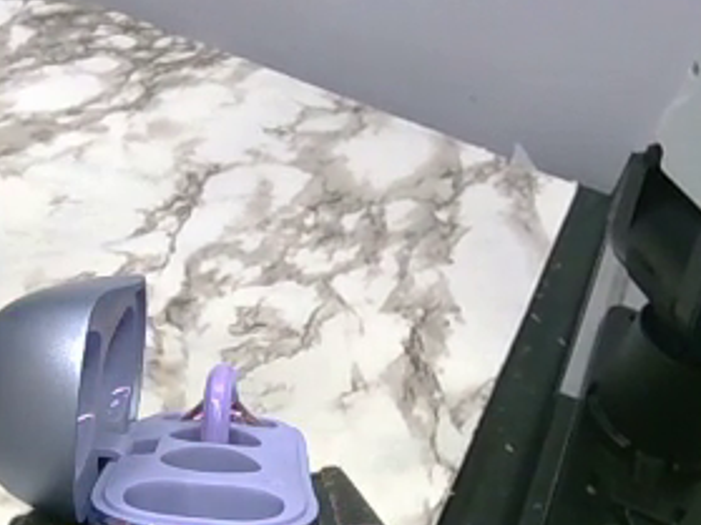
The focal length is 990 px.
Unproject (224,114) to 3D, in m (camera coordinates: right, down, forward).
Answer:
(-0.085, -0.098, 0.668)

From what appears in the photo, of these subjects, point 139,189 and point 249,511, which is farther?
point 139,189

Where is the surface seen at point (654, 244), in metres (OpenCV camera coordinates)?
(0.123, -0.006, 0.417)

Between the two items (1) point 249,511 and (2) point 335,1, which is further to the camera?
(2) point 335,1

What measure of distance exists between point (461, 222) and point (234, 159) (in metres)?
0.146

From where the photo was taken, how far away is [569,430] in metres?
0.482

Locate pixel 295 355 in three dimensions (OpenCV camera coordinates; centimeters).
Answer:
(-2.8, 4.6, 48.2)

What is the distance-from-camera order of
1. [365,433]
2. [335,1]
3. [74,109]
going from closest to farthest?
[365,433] < [74,109] < [335,1]

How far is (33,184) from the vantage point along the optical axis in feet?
1.794

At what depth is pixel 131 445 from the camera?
126 mm

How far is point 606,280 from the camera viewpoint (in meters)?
0.612

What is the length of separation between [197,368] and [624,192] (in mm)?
204

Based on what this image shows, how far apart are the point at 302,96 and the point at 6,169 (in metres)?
0.237

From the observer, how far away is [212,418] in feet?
0.450

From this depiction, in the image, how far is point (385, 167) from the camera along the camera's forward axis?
0.661 metres

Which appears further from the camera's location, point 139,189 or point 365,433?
point 139,189

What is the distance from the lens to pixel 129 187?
570mm

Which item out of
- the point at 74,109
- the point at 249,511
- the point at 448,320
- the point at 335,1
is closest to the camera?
the point at 249,511

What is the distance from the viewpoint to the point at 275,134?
66.4 centimetres

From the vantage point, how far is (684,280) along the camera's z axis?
1.312ft

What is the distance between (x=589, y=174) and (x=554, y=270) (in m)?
0.175

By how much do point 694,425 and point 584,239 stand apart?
0.713 ft

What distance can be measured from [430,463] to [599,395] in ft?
0.309
